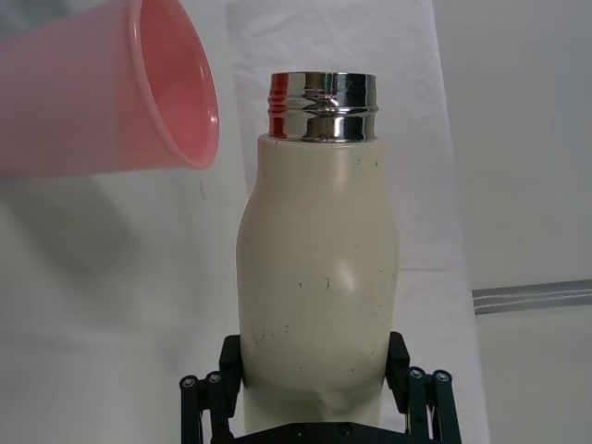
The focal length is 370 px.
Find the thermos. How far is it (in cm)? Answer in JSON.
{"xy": [319, 277], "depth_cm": 13.0}
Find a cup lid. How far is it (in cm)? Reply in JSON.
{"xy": [111, 103], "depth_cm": 11.7}
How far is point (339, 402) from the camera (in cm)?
14.9
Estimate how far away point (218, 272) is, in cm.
38.1
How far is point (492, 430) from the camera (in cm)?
75.7
